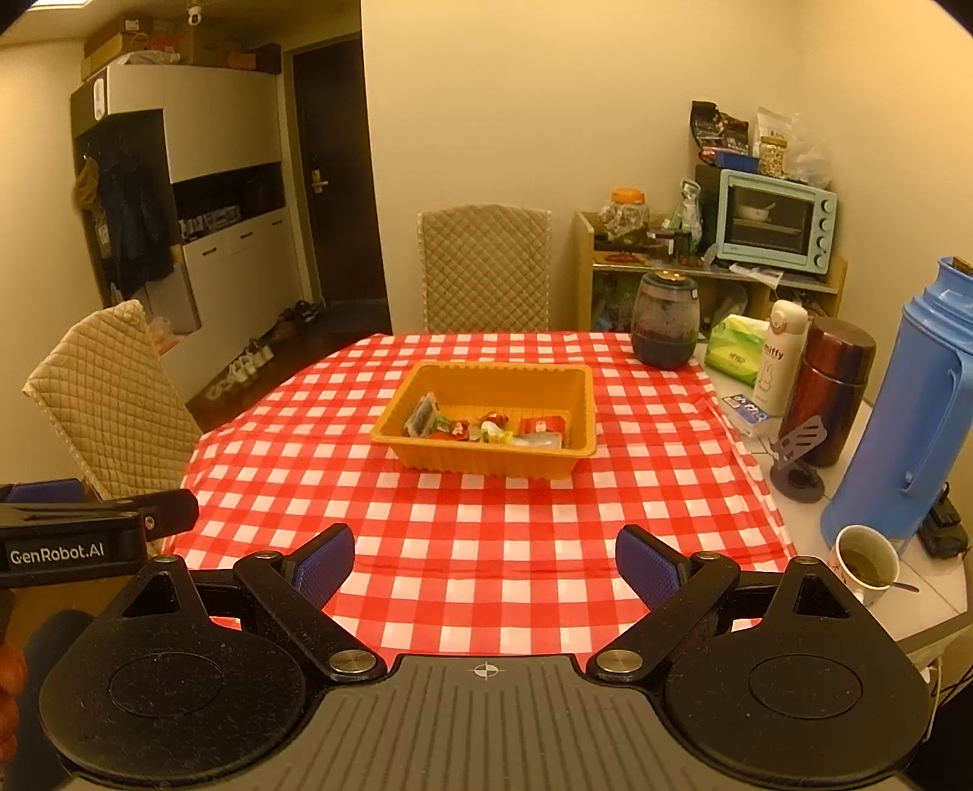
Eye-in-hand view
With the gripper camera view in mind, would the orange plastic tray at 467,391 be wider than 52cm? No
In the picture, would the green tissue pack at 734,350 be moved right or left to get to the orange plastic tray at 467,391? left
